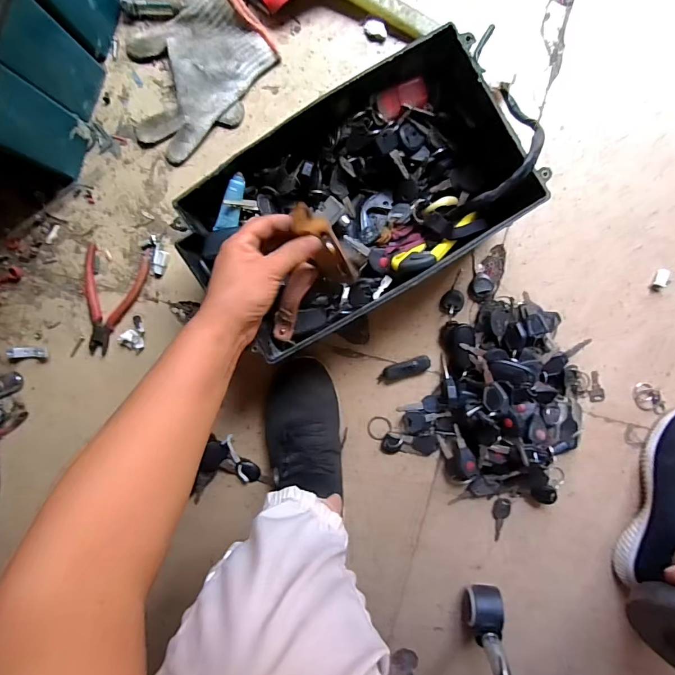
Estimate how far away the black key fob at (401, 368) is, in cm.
54.2
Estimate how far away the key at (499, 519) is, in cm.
55.2
